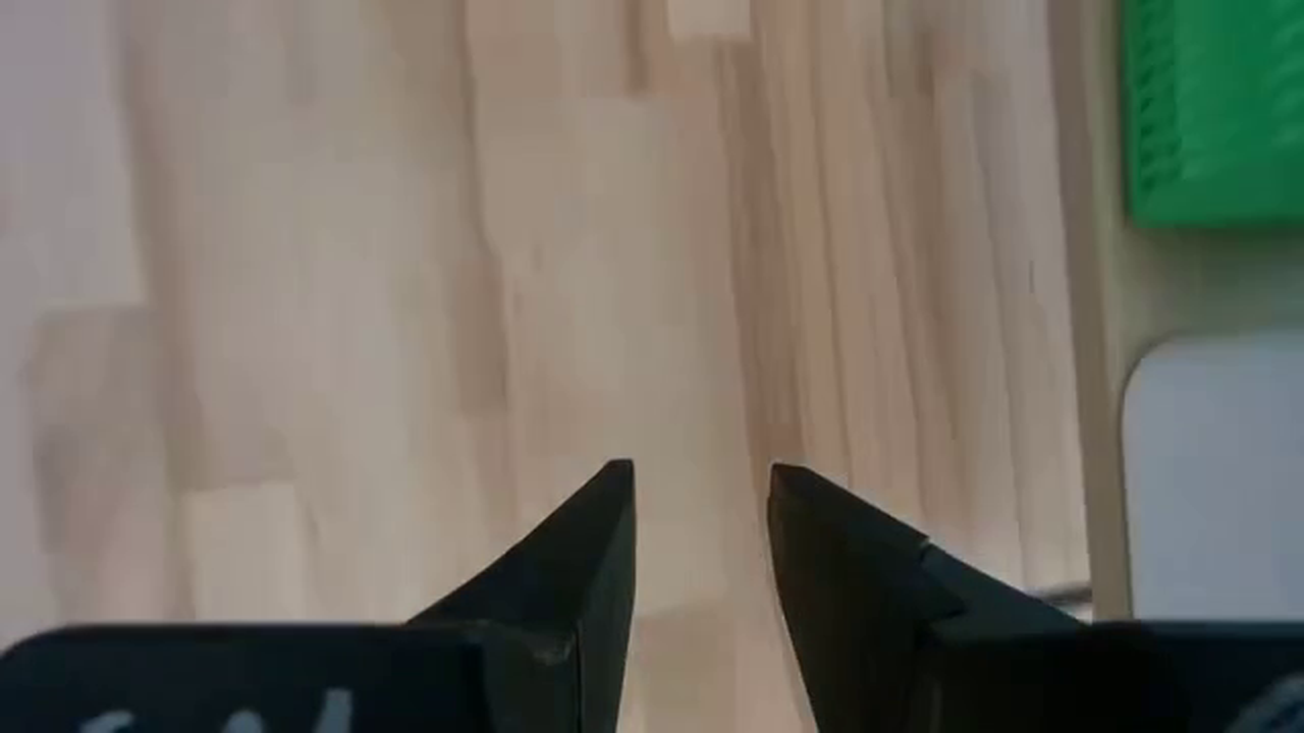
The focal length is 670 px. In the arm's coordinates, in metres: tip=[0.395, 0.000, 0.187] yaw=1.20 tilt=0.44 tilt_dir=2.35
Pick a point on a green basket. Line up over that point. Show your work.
Green basket: at (1211, 49)
Spot straight below the gripper: (594, 429)
Error right in the image ≈ 0.126 m
Error up in the image ≈ 0.095 m
Image right, in the arm's axes = (cos(yaw), sin(yaw)) = (cos(1.20), sin(1.20)) = (0.362, 0.932)
Image up, in the arm's axes = (-sin(yaw), cos(yaw)) = (-0.932, 0.362)
Move = error right · image right + error up · image up = 0.126 · (0.362, 0.932) + 0.095 · (-0.932, 0.362) = (-0.043, 0.152) m
New position = tip + move = (0.395, 0.000) + (-0.043, 0.152) = (0.352, 0.152) m
Length of the move = √((-0.043)² + 0.152²) = 0.158 m
Already lined up (within 0.02 m)? 0.158 ≥ 0.02, so no
